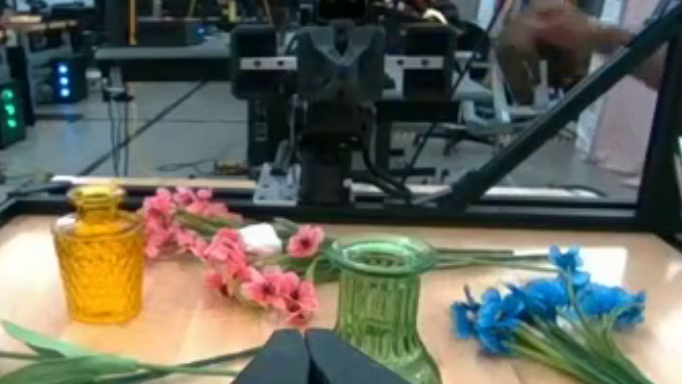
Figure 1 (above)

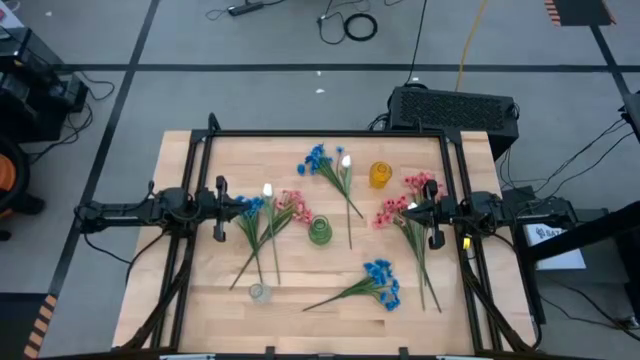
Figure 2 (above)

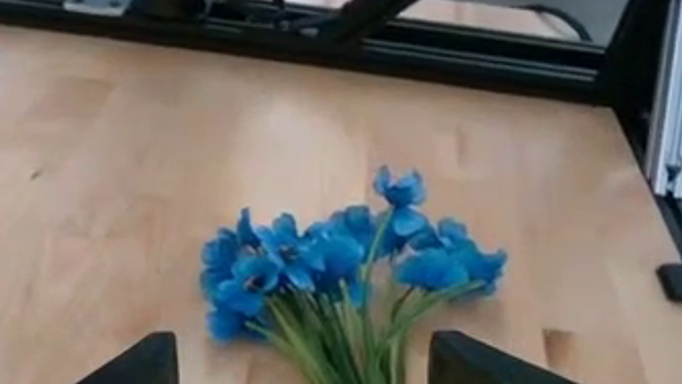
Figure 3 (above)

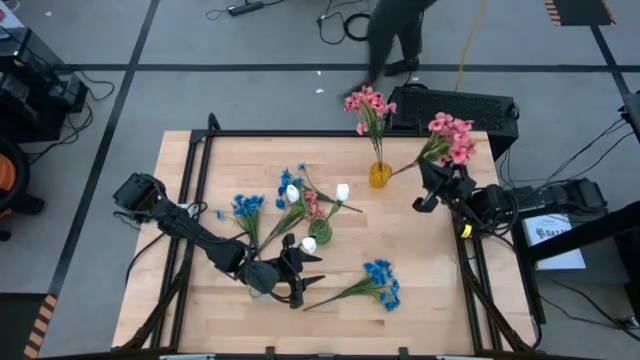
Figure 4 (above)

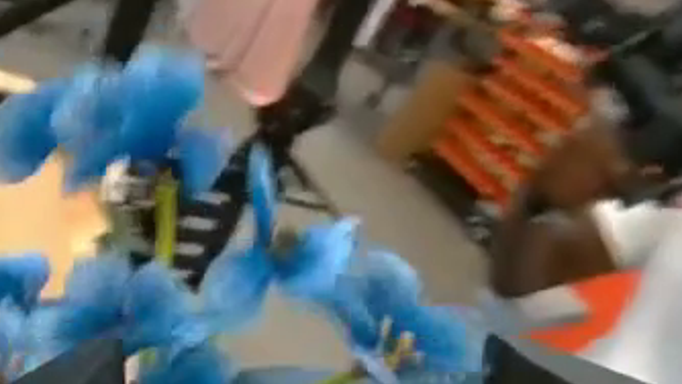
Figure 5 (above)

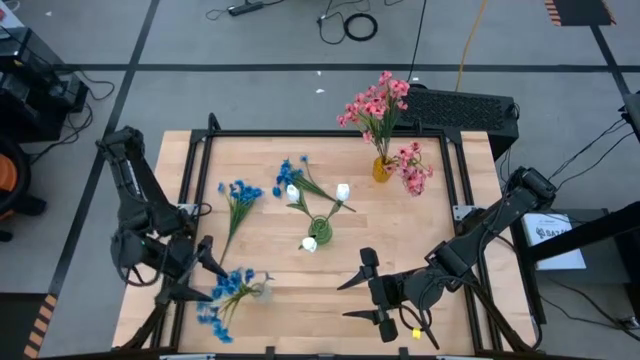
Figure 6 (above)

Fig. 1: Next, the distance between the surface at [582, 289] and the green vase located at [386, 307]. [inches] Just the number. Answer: 11.6
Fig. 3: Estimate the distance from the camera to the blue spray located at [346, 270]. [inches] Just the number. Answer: 12.3
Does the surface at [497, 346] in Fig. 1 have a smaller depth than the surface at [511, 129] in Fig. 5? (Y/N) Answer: Y
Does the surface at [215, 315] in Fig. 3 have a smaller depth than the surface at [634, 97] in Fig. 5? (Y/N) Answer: Y
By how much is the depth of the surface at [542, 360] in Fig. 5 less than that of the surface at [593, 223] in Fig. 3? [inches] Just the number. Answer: 13.5
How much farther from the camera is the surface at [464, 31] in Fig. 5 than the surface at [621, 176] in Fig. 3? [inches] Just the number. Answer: 166.1
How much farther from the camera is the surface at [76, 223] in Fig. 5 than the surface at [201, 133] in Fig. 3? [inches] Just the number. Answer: 7.3
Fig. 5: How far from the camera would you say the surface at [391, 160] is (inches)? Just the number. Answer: 186.3
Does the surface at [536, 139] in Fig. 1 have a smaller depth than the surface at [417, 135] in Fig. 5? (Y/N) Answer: Y
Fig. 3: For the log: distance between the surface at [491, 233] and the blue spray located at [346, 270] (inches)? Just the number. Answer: 5.2
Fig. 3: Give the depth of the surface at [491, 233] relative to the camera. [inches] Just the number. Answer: 16.3
